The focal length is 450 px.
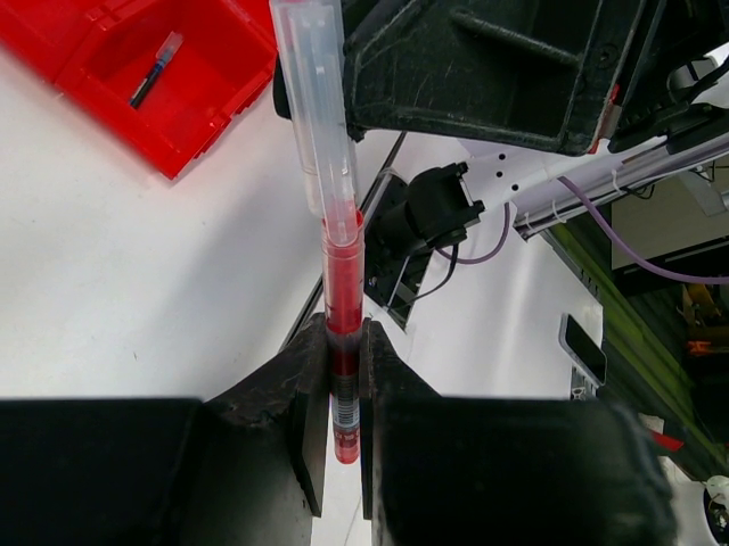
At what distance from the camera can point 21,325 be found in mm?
332

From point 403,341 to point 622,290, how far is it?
3446 millimetres

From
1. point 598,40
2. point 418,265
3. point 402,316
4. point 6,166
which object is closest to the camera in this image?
point 598,40

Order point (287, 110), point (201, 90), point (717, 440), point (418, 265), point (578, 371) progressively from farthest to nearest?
point (717, 440), point (578, 371), point (418, 265), point (201, 90), point (287, 110)

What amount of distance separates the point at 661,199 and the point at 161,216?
154.82 inches

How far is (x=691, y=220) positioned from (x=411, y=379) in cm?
384.9

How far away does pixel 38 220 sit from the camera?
36.0 centimetres

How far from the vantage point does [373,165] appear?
2.120ft

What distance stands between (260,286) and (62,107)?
241mm

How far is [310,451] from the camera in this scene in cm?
9.2

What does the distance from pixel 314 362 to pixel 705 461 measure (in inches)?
177.90

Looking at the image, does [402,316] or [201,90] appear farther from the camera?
[402,316]

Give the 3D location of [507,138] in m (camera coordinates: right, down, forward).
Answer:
(0.037, -0.036, 0.115)

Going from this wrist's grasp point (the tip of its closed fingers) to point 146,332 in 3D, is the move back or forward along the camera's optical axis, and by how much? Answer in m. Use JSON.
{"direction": "forward", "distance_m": 0.237}

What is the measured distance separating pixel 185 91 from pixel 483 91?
0.463 meters

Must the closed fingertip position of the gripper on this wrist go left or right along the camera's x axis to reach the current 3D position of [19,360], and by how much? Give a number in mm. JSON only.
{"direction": "left", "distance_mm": 248}

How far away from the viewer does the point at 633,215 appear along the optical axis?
11.683ft

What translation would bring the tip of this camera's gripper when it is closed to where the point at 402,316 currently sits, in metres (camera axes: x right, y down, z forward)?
(0.056, 0.035, 0.440)

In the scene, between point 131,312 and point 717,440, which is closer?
point 131,312

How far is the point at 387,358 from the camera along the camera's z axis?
0.104 meters

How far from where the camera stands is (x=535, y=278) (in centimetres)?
84.1

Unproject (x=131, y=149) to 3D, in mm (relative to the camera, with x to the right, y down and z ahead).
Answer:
(-225, -123, 428)

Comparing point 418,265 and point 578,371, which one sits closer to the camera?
point 418,265

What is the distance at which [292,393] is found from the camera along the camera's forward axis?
0.083 metres

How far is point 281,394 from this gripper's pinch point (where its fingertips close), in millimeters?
68

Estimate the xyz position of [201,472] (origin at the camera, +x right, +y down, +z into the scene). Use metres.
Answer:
(-0.015, 0.018, 0.041)

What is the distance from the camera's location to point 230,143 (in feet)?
1.645
